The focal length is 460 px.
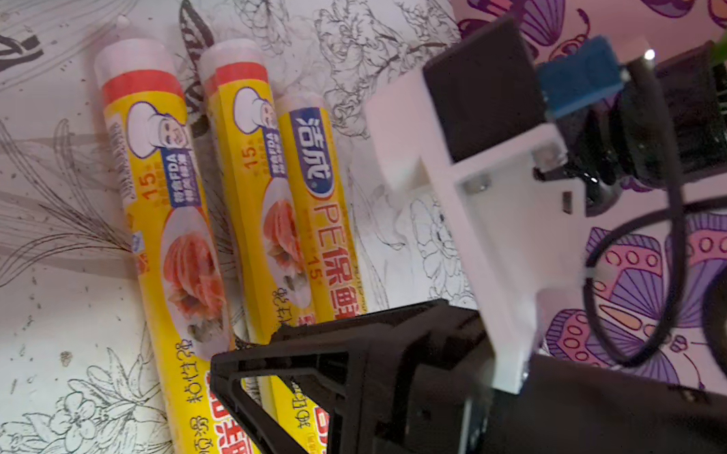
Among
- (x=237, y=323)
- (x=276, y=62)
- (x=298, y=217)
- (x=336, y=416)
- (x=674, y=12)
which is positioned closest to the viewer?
(x=336, y=416)

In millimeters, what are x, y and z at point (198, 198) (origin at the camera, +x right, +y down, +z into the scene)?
(-79, -13, 211)

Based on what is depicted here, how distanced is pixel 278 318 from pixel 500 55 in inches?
6.12

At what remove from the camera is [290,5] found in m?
0.343

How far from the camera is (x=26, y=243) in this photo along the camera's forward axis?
0.171 meters

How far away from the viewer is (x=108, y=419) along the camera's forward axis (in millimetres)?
180

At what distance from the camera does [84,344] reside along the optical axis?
180 mm

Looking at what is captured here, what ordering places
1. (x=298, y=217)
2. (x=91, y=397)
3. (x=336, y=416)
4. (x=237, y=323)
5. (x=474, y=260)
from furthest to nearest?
(x=298, y=217)
(x=237, y=323)
(x=91, y=397)
(x=336, y=416)
(x=474, y=260)

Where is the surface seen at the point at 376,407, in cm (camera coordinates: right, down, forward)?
(0.3, 4.8, 13.0)

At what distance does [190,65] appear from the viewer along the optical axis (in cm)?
26.3

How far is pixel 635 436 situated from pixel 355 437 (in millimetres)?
68

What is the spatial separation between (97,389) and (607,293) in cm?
54.2

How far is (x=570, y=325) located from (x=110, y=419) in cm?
52.2

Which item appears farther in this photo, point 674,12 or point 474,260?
point 674,12

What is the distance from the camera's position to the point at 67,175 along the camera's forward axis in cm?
19.2

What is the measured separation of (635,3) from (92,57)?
49.3cm

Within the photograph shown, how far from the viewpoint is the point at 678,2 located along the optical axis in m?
0.503

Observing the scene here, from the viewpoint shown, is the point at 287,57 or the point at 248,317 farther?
the point at 287,57

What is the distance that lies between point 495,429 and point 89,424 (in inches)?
6.38

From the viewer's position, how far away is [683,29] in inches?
19.81

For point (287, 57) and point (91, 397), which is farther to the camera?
point (287, 57)

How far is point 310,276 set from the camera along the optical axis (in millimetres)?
265

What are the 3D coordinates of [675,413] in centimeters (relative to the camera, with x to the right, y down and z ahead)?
(7.4, 4.4, 13.1)
